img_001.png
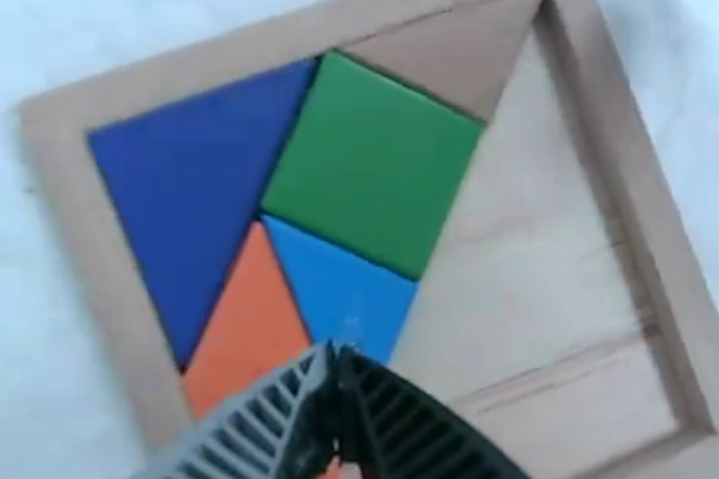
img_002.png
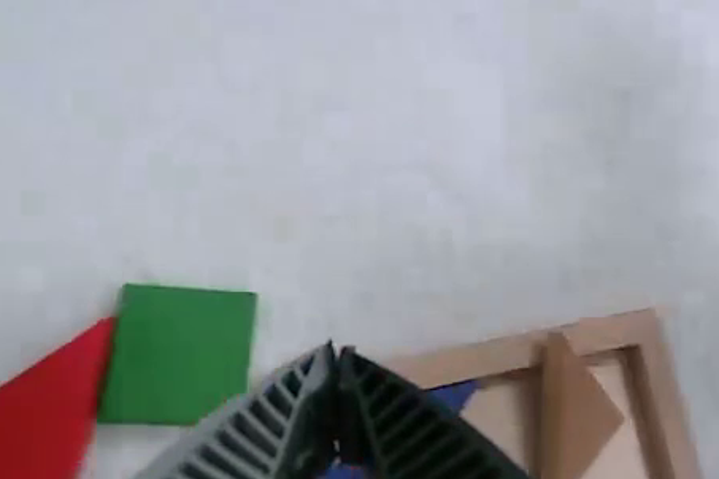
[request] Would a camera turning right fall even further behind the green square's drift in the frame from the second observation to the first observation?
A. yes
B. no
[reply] B. no
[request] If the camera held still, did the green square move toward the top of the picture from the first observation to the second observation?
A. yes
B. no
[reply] B. no
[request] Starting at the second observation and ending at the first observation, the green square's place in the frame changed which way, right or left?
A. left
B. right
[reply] B. right
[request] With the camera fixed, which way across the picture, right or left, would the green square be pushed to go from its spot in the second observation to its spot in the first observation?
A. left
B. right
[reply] B. right
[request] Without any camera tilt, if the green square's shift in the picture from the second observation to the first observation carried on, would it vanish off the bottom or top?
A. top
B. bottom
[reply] A. top
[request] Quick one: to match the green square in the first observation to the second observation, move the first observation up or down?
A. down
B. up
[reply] A. down
